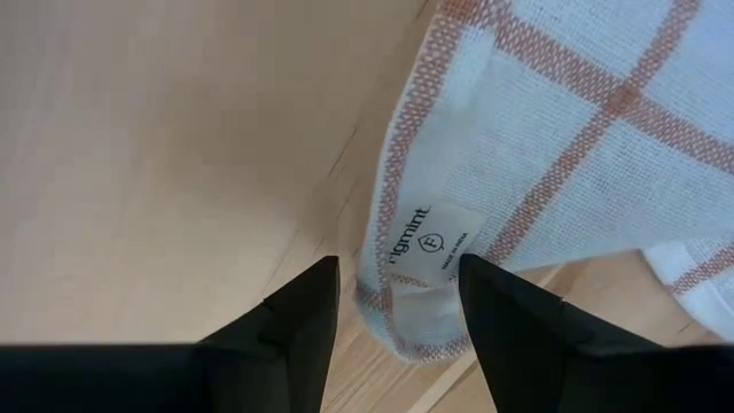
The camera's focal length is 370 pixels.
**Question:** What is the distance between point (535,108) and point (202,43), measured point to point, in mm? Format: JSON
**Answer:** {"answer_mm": 89}

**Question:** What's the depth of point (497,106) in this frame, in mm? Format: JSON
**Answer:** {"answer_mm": 98}

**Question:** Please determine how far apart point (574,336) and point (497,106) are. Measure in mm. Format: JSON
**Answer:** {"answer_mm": 61}

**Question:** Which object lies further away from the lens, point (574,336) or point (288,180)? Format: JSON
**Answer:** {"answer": "point (288,180)"}

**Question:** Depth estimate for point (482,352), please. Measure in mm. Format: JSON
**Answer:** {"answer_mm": 91}

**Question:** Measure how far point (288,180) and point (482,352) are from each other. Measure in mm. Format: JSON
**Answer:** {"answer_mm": 72}

